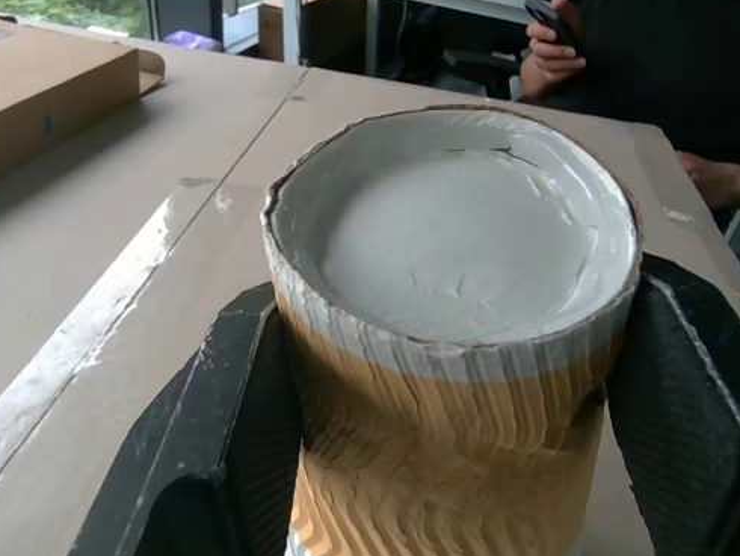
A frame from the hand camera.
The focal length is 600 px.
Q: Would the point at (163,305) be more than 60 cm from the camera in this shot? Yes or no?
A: no
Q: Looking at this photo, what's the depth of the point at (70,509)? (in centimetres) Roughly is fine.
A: 23 cm
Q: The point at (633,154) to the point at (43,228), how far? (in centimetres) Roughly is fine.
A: 50 cm
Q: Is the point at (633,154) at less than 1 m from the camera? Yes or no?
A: yes
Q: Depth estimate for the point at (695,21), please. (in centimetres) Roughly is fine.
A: 78 cm
